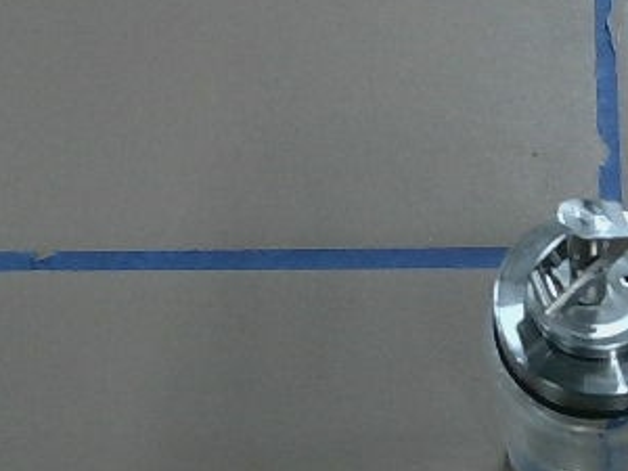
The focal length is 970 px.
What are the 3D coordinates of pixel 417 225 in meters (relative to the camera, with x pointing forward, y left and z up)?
(0.437, -0.047, 0.005)

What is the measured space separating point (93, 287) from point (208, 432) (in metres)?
0.09

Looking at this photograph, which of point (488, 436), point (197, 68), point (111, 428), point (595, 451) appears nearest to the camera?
point (595, 451)

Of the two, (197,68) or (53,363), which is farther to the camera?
(197,68)

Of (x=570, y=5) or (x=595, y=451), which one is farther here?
(x=570, y=5)

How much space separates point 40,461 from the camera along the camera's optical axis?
426mm

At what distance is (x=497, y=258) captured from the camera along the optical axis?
1.385ft

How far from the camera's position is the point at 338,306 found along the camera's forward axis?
0.43m

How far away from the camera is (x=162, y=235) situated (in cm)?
46.2

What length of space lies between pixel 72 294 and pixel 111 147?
0.254ft

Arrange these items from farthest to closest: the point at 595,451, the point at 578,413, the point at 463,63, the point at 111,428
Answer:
1. the point at 463,63
2. the point at 111,428
3. the point at 595,451
4. the point at 578,413

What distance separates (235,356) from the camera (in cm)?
42.8

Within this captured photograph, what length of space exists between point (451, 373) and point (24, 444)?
187mm

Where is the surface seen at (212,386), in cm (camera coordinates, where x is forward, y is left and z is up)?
(42.5, 4.4, -6.5)

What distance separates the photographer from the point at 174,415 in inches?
16.62

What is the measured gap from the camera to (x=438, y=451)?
1.282ft

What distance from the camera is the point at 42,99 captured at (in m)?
0.51

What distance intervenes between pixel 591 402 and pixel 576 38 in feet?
0.91

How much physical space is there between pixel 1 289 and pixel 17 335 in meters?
0.03

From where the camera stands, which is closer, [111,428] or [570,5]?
[111,428]

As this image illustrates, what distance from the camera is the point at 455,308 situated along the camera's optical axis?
1.365 feet

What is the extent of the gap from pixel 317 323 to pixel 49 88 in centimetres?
19.5

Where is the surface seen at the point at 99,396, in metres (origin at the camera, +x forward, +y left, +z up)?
(0.434, 0.093, -0.071)
